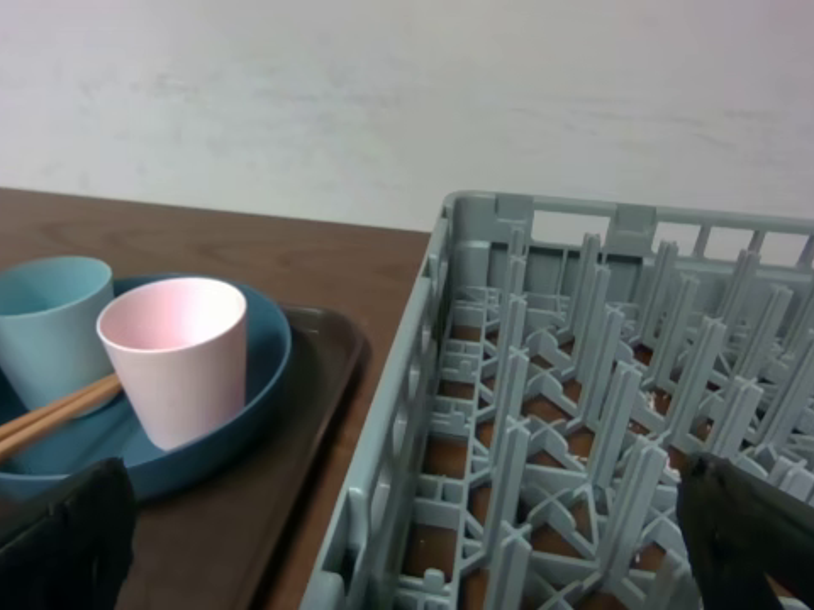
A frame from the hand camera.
(1) Measuring sideways from the brown tray at x=207, y=532, which edge of the frame, right or left, could a ruler reach in the shortest distance?
Solution: left
(2) Sweeping the gripper from the image's left edge toward its right edge, which object does it meet first, the pale-pink cup at x=173, y=324 or the light-blue cup at x=16, y=299?
Solution: the light-blue cup
(3) If this photo were flipped vertically, which side of the pale-pink cup at x=173, y=324 would the light-blue cup at x=16, y=299 appear on, right or left?
Solution: left
(4) If the brown tray at x=207, y=532 were pushed directly toward the centre of the photo, which way would it move in the image, left or right?
Solution: right
